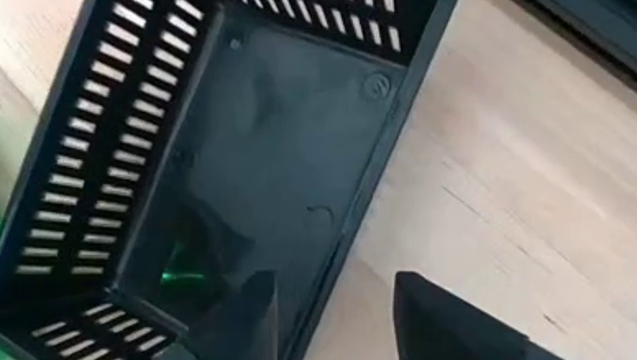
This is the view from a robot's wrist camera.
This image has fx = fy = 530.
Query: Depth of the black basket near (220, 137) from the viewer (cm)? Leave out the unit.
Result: 21.1
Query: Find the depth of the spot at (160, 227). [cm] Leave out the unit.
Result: 21.6
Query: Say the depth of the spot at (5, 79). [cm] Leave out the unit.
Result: 25.4
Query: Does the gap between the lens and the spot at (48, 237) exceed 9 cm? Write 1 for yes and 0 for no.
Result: 1
